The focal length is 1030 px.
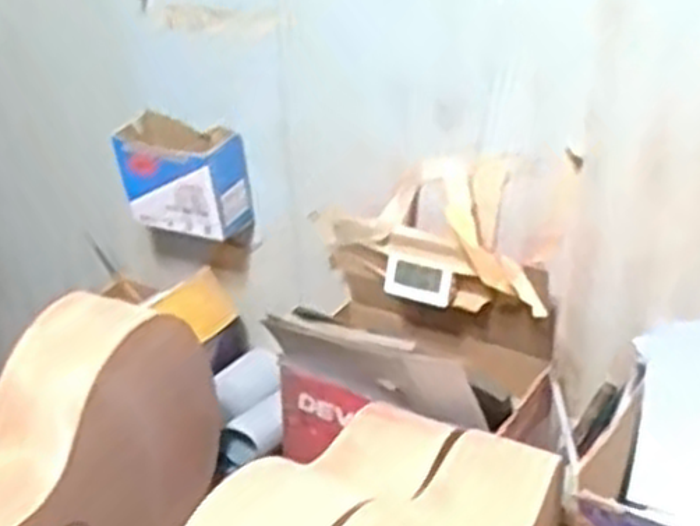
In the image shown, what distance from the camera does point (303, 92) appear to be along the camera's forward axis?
84.5cm

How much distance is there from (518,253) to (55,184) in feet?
1.905

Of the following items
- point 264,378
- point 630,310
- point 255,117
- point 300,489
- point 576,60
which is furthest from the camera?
point 264,378

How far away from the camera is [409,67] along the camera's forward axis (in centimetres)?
78.7

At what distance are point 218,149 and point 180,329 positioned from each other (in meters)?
0.171

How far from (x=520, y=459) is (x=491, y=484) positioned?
1.35 inches

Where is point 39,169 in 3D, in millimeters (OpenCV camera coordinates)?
(-339, -102, 1122)

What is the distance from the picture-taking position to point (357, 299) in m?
0.913

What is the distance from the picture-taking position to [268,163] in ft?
3.021

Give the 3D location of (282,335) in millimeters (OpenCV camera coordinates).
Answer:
(-52, 56, 784)

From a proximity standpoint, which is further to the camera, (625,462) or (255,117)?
(255,117)

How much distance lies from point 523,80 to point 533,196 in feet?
0.294

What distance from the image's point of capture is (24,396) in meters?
0.711

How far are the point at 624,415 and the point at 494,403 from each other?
0.109 m

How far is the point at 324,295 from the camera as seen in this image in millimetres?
923

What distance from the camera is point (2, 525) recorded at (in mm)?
645

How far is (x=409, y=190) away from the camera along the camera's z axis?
816 millimetres

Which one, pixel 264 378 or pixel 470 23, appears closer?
pixel 470 23

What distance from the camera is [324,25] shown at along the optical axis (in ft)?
2.590

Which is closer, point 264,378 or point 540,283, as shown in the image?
point 540,283

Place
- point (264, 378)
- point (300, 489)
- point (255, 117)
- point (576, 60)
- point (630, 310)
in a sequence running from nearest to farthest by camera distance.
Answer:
point (300, 489), point (576, 60), point (630, 310), point (255, 117), point (264, 378)

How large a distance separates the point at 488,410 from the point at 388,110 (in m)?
0.247

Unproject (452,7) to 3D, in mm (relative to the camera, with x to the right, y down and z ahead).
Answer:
(72, -179, 741)
